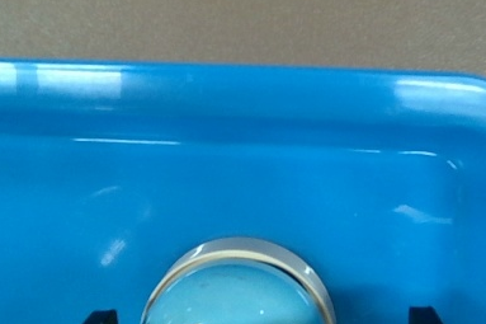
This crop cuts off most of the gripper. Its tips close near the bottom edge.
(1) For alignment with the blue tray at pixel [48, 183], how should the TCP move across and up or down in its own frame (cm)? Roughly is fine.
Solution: left 7 cm and up 4 cm
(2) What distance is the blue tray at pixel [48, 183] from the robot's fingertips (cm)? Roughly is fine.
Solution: 8 cm
